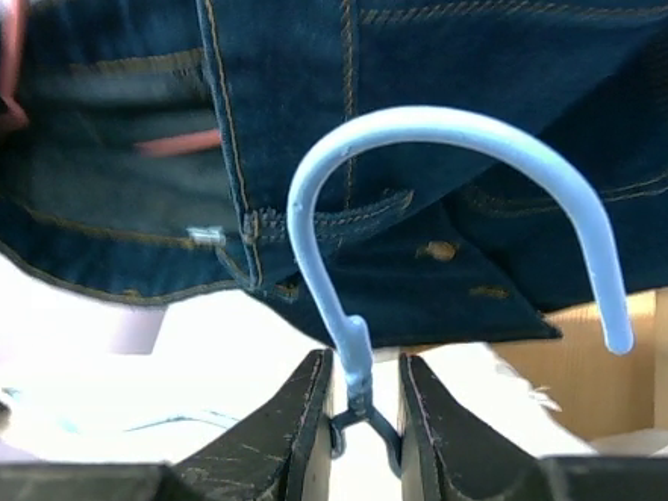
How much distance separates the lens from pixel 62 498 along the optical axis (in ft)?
0.11

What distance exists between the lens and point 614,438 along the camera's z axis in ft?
1.43

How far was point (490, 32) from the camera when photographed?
15.5 centimetres

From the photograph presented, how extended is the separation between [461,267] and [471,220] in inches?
2.50

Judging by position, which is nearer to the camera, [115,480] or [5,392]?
[115,480]

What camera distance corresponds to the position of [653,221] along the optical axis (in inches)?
10.57

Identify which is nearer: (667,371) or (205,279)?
(205,279)

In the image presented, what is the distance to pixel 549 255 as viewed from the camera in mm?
347

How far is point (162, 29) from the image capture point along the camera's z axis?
0.24 metres

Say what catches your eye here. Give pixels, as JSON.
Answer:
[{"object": "light blue hanger", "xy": [409, 126]}]

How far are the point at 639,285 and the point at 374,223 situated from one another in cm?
21.5

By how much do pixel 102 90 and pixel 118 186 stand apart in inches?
2.76

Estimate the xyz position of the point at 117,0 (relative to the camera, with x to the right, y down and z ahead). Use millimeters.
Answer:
(-81, -94, 232)

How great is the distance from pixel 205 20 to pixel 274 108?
0.094 feet

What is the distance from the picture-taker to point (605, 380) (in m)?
0.47

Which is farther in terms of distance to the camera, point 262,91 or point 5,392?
point 5,392

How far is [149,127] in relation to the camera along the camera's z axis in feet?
0.99

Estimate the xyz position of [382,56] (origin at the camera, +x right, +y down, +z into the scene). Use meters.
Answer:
(0.013, -0.052, 0.162)
